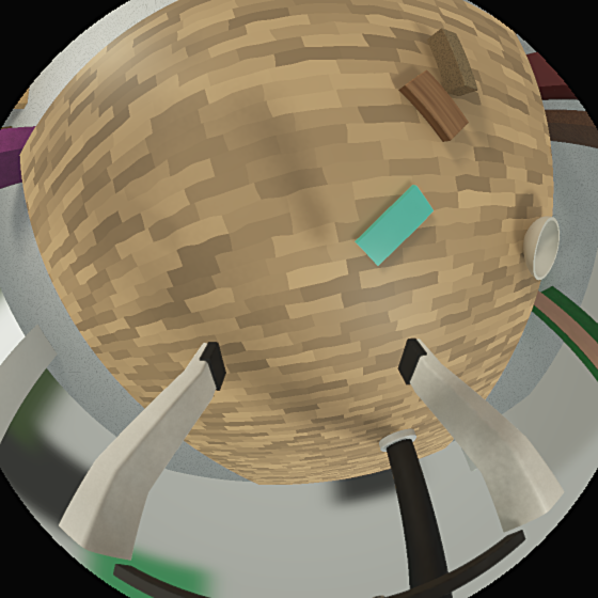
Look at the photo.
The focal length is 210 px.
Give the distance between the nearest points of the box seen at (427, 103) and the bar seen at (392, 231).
56 millimeters
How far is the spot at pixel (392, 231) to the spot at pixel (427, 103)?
119 millimeters
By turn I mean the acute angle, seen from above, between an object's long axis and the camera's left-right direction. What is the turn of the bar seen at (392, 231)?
48°
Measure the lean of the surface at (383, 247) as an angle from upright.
90°
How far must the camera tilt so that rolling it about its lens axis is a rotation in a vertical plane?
60°
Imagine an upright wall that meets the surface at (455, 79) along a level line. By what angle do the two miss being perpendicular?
90°
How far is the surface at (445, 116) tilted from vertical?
90°
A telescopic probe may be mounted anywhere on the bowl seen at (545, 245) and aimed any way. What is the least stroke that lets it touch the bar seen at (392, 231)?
156 millimeters
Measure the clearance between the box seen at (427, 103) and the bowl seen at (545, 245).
149 millimeters
